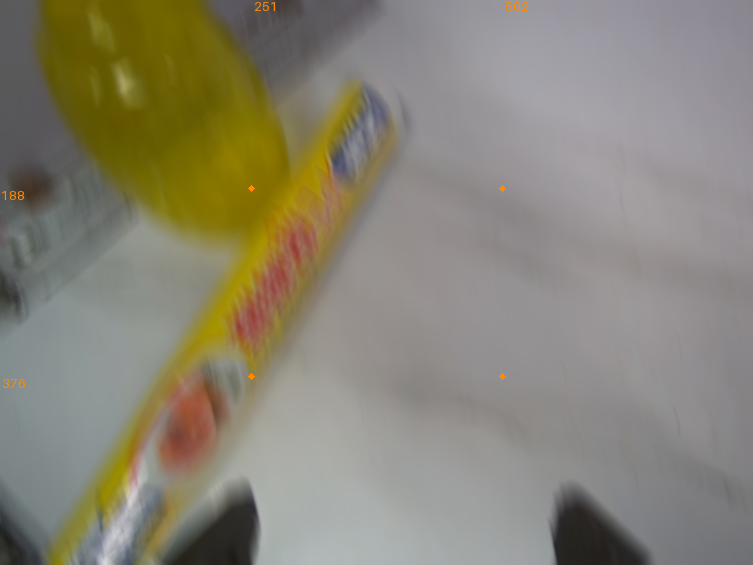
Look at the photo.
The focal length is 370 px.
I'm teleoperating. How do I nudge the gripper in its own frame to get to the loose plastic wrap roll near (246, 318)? 81 mm to the left / 2 mm up / 97 mm forward
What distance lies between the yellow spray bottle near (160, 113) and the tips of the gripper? 160 mm
